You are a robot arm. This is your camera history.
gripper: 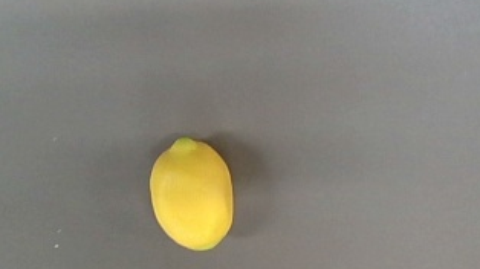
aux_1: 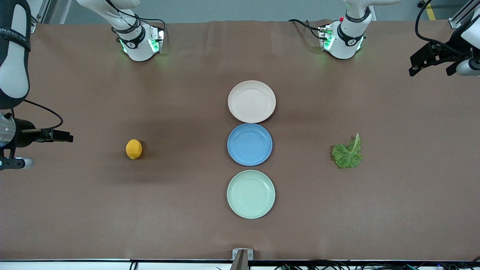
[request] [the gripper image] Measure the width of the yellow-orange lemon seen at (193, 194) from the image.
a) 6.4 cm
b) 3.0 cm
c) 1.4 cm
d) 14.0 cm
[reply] a
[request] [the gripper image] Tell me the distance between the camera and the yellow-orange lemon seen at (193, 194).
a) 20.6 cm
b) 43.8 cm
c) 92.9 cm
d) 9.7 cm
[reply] b
